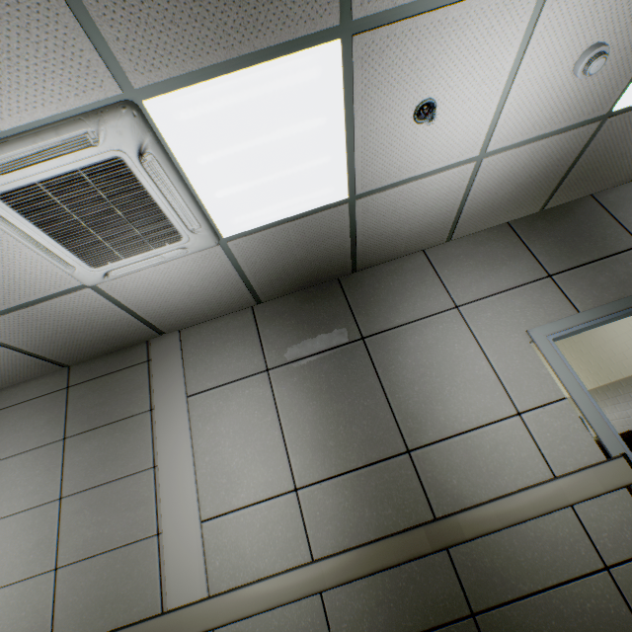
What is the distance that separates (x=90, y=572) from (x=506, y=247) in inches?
177

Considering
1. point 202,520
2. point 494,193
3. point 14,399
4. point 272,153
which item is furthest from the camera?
point 14,399

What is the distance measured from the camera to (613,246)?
298 centimetres

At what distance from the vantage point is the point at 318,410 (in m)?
2.68

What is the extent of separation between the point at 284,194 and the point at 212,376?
5.81ft

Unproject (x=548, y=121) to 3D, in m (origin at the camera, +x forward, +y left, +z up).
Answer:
(2.23, -1.64, 1.37)

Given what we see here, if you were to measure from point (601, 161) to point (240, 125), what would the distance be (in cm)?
318

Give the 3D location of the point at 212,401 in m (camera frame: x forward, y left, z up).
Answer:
(2.83, 0.92, -0.77)

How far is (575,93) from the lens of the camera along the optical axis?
6.84 feet

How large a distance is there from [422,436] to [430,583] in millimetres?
916

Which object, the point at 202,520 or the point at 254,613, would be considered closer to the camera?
the point at 254,613

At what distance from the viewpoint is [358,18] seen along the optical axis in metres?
1.40

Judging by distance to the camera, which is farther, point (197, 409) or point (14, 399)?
point (14, 399)

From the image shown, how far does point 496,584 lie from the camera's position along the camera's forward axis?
2064mm

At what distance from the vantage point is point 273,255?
2.60 meters

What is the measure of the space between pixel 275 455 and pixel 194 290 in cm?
153

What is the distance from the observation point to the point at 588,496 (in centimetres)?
216

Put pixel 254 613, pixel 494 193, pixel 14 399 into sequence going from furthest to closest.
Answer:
1. pixel 14 399
2. pixel 494 193
3. pixel 254 613

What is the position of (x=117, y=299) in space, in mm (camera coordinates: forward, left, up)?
(2527, 1591, 130)

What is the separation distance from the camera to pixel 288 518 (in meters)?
2.37

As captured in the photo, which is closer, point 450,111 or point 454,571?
point 450,111

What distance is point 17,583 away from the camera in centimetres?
241

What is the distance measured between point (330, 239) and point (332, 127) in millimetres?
944
